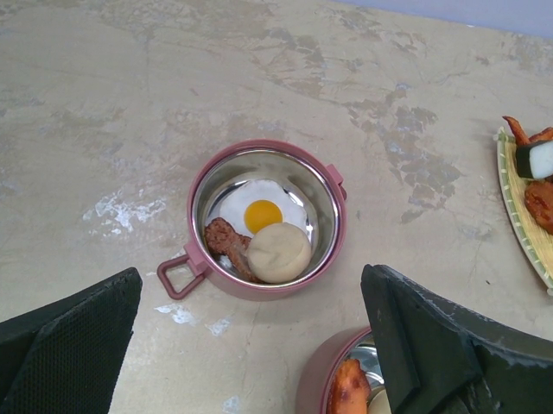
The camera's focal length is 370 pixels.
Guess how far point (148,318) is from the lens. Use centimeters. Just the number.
34.1
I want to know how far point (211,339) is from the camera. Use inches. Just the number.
13.6
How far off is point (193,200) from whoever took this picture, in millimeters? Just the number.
330
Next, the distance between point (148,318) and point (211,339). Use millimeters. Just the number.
61
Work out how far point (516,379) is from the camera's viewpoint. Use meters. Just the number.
0.059
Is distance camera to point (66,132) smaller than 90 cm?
Yes.
